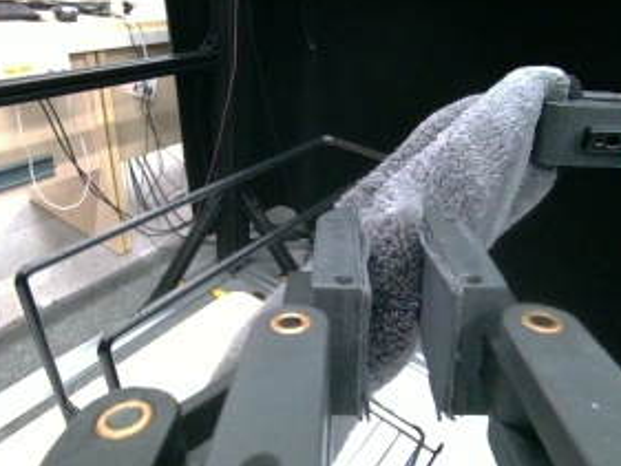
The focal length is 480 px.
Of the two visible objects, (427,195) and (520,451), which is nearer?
(520,451)

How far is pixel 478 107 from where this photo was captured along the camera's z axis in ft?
0.47

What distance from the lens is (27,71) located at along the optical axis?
47.39 inches

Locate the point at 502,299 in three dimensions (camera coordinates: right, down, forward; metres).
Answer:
(0.030, 0.010, 0.075)

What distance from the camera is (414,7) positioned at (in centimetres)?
107.7

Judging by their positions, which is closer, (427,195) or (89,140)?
(427,195)

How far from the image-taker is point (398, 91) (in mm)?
1190

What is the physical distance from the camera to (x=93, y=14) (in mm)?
1405

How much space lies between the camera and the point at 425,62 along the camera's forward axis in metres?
1.11

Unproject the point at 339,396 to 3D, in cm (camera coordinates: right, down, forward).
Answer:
(0.5, 2.8, 8.1)

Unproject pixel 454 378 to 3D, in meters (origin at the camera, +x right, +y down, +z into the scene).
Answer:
(0.024, 0.024, 0.079)

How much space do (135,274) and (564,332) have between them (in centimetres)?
165.1

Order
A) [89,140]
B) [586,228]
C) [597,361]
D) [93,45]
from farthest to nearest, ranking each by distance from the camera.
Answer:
[89,140] > [93,45] > [586,228] > [597,361]

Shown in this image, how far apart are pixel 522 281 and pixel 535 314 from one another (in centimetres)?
117.4

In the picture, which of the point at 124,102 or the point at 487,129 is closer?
the point at 487,129

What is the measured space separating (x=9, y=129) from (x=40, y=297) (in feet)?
1.68

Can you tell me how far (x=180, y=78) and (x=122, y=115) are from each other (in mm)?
348

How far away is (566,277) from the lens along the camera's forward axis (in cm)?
105.5

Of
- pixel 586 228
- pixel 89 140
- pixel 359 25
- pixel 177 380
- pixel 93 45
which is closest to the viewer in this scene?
pixel 177 380

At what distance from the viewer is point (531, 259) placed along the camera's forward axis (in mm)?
1089

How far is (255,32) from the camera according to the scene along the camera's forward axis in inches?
50.61

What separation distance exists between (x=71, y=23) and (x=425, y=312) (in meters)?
1.50

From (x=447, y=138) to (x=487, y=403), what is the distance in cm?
7.3
